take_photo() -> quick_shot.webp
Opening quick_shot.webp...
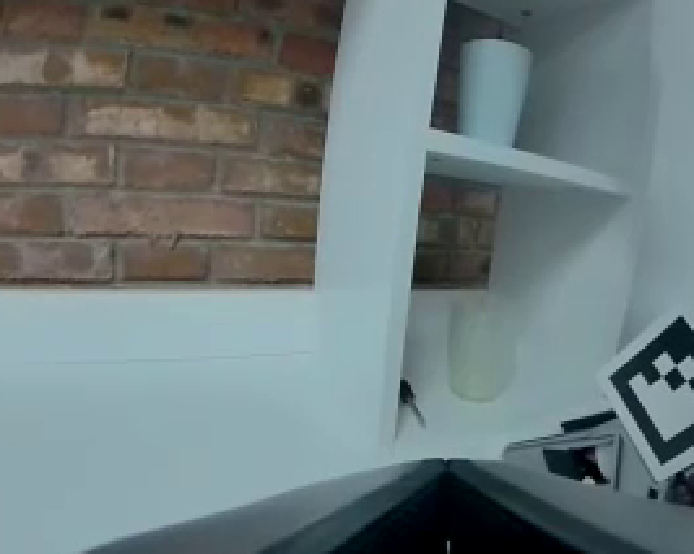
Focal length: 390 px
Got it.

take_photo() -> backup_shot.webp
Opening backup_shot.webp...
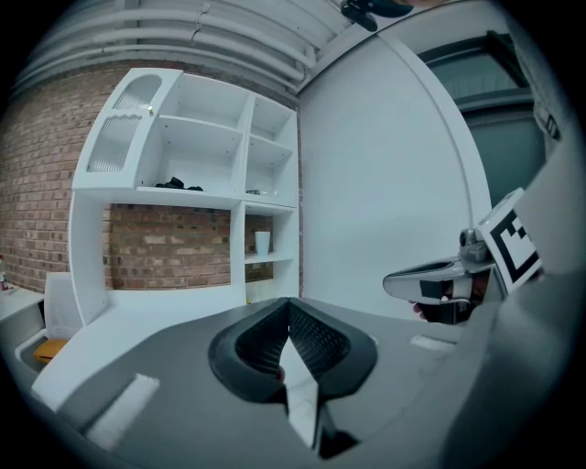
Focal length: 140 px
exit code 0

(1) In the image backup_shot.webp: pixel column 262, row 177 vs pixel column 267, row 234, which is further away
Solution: Pixel column 262, row 177.
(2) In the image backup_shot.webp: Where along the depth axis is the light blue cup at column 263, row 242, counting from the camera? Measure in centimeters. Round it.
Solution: Around 69 cm.
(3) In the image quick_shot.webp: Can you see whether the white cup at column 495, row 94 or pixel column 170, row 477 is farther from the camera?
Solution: The white cup at column 495, row 94.
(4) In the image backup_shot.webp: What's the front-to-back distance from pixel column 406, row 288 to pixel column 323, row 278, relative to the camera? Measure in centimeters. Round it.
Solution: Around 86 cm.
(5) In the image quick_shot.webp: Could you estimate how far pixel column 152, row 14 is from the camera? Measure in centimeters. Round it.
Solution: Around 44 cm.
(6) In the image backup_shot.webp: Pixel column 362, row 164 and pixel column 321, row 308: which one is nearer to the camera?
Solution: Pixel column 321, row 308.
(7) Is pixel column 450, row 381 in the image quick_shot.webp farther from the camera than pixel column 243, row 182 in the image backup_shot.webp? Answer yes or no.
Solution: No.
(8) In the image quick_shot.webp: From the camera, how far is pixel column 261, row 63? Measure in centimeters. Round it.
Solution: Around 50 cm.
